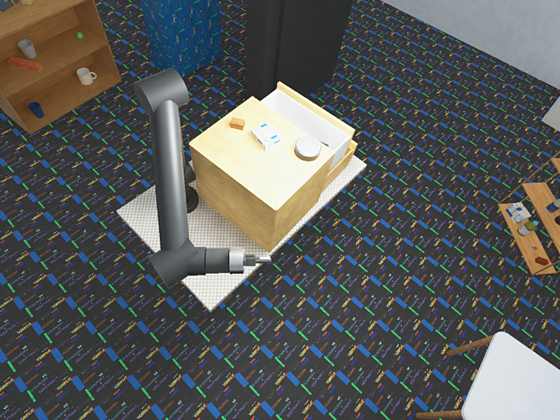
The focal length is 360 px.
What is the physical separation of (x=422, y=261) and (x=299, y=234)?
0.784 meters

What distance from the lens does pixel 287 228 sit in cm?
129.4

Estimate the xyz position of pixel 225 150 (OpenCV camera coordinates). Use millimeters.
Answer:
(-172, -187, 1140)

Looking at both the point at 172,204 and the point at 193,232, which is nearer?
the point at 172,204

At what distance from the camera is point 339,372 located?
1.869 m

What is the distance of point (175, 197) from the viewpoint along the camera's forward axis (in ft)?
2.794

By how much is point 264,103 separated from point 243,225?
460 millimetres

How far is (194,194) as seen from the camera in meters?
1.361

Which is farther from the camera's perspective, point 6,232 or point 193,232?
point 6,232

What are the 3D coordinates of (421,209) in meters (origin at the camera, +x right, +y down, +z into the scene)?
(0.956, -0.002, 2.442)

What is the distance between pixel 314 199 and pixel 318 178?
169mm

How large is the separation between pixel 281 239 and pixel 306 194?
21.0 cm

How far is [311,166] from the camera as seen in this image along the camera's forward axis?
3.738 feet

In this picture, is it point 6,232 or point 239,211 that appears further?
point 6,232

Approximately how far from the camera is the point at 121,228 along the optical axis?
2.162 metres

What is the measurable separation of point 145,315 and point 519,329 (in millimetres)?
2107

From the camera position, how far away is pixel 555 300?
219.3 cm

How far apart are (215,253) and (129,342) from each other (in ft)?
4.248

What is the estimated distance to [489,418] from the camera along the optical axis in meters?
1.403

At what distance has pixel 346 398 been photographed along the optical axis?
1.808 m

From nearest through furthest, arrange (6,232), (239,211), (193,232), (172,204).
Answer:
(172,204)
(239,211)
(193,232)
(6,232)

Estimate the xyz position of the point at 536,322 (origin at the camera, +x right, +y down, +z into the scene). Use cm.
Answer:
(150.2, 65.8, 211.0)

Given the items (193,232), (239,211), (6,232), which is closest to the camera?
(239,211)
